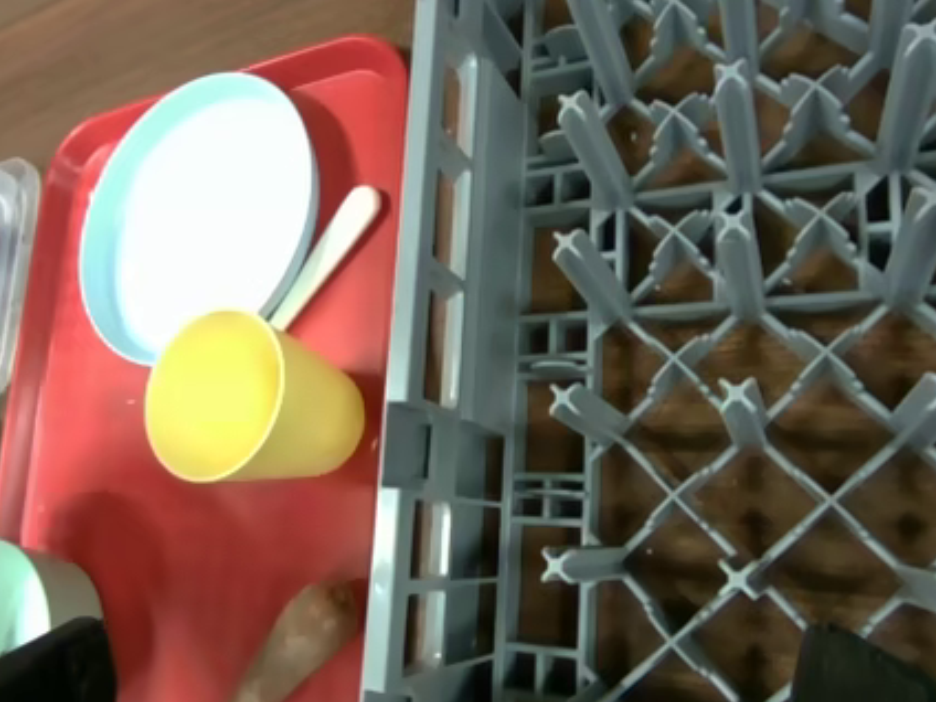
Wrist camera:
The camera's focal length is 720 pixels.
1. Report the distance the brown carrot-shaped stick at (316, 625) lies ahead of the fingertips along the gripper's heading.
17.8cm.
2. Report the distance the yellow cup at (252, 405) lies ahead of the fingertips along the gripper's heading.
24.0cm.
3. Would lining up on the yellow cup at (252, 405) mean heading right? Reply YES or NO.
NO.
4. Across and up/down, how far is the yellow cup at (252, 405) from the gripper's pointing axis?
9.9cm left, 7.8cm down.
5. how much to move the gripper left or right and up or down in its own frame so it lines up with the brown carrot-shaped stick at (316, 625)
6.3cm left, 15.8cm down.
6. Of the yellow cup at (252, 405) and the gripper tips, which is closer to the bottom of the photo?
The gripper tips.
